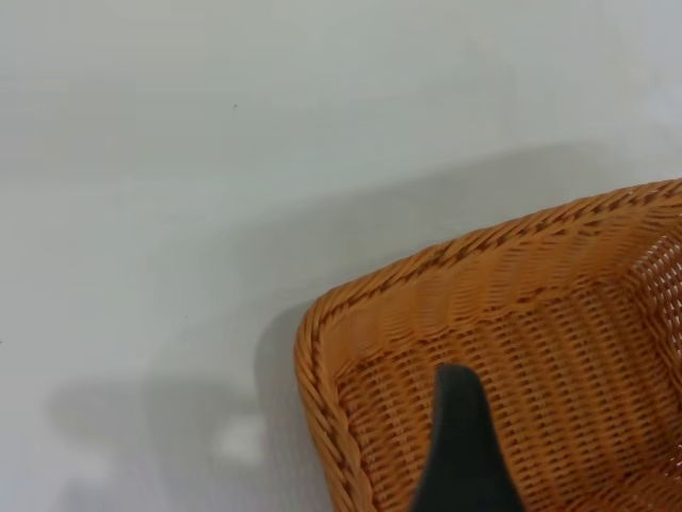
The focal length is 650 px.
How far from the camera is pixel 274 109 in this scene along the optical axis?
436 millimetres

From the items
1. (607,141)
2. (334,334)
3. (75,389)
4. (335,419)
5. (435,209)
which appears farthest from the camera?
(607,141)

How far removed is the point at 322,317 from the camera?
316 mm

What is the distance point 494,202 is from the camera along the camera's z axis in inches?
18.21

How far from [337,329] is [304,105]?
182 mm

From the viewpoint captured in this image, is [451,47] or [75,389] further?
[451,47]

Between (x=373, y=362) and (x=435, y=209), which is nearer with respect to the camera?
(x=373, y=362)

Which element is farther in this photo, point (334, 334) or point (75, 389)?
point (75, 389)

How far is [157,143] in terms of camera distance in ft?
1.34

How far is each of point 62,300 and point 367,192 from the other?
7.82 inches

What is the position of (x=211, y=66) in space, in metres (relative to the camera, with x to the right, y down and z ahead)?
(-0.090, -0.130, 0.433)

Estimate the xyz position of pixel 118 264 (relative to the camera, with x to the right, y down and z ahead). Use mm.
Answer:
(-134, 0, 384)

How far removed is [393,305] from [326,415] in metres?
0.08

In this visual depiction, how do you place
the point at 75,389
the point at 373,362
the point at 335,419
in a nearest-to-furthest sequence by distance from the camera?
the point at 335,419 < the point at 75,389 < the point at 373,362

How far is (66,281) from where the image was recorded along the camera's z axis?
14.73 inches

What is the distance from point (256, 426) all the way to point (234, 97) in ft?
0.69

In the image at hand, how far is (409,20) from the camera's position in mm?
484

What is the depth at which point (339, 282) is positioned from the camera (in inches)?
16.41

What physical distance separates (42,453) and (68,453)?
0.01 meters

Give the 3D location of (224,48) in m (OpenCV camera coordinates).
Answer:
(-0.083, -0.144, 0.439)

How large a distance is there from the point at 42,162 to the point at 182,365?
146 millimetres

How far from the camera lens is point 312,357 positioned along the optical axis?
307 mm

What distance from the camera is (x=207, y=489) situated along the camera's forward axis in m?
0.37
